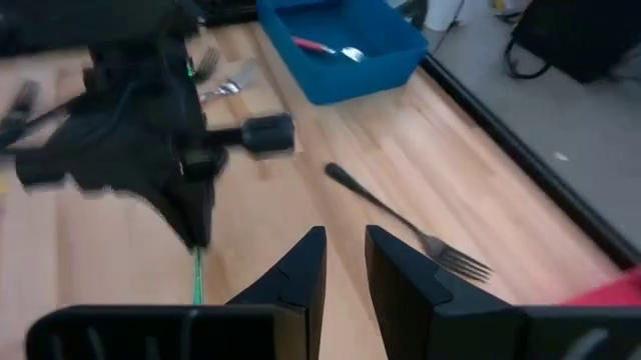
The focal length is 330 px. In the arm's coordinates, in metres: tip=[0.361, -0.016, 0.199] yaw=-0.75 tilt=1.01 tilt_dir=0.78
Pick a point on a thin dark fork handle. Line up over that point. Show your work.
Thin dark fork handle: at (335, 171)
Where the gripper would land: (312, 352)
Offset right in the image ~ 0.022 m
Offset up in the image ~ 0.193 m
Image right, in the arm's axes = (cos(yaw), sin(yaw)) = (cos(-0.75), sin(-0.75)) = (0.732, -0.682)
Image up, in the arm's axes = (-sin(yaw), cos(yaw)) = (0.682, 0.732)
Move = offset right * image right + offset up * image up = 0.022 * (0.732, -0.682) + 0.193 * (0.682, 0.732) = (0.148, 0.126) m
Goal = tip + move = (0.361, -0.016) + (0.148, 0.126) = (0.509, 0.110) m
Length of the move = sqrt(0.148**2 + 0.126**2) = 0.194 m
Lined up before moving (within 0.02 m)? 0.194 >= 0.02, so no
